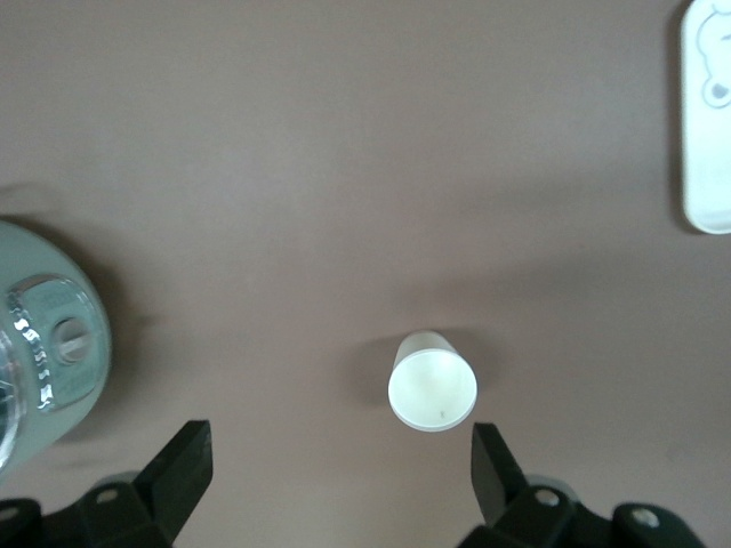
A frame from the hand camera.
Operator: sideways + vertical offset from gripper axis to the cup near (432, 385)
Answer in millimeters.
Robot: right: 67; down: 55
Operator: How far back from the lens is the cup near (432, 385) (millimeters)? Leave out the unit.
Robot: 402
